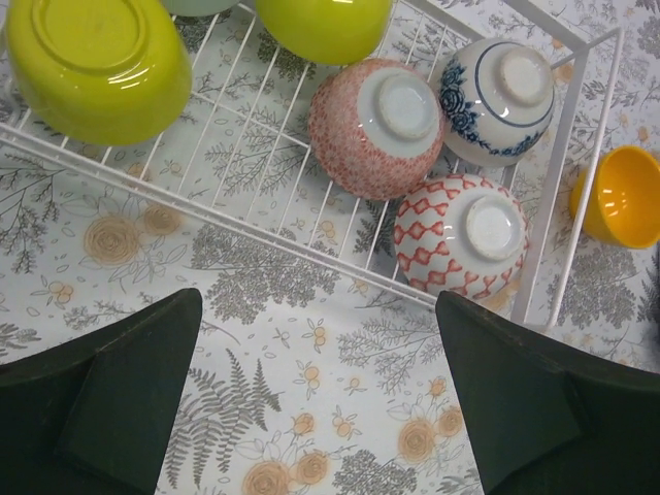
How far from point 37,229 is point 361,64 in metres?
0.27

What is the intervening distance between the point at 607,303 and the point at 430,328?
0.25 m

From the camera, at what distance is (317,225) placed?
1.200ft

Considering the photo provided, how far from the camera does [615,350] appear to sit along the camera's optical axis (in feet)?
1.58

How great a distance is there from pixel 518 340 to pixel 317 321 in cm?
27.6

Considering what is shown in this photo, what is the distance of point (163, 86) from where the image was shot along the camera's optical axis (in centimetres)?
25.6

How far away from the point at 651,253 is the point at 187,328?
23.75 inches

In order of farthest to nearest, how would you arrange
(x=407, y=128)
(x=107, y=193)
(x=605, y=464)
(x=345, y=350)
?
1. (x=345, y=350)
2. (x=107, y=193)
3. (x=407, y=128)
4. (x=605, y=464)

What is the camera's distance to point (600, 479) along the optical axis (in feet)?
0.22

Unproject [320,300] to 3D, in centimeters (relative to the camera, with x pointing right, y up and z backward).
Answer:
(-0.2, -4.4, -36.5)

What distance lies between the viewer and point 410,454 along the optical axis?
384mm

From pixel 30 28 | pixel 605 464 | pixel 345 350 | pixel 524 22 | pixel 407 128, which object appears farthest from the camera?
pixel 524 22

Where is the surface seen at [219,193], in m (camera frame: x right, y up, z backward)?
(-0.087, 0.049, -0.342)

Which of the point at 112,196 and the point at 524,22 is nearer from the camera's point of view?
the point at 112,196

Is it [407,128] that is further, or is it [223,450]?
[223,450]

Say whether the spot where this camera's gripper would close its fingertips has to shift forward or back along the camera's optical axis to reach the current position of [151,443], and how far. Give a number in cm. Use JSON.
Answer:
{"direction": "back", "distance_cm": 4.1}

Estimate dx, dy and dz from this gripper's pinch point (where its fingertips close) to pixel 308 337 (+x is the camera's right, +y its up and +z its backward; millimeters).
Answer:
(-10, -59, -210)

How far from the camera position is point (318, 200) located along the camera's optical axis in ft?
1.22

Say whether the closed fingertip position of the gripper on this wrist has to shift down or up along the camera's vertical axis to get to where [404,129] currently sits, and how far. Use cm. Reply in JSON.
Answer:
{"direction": "up", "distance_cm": 10.4}

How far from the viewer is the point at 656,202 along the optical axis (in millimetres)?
447

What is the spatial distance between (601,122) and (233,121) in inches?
11.42

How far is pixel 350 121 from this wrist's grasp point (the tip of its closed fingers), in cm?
18.2

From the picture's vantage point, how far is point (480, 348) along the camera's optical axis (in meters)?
0.11

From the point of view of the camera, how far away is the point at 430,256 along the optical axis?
0.31 metres

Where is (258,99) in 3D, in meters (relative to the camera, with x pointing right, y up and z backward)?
(-0.057, 0.135, -0.359)

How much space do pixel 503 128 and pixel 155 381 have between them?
324mm

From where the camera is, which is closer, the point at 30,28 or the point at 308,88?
the point at 30,28
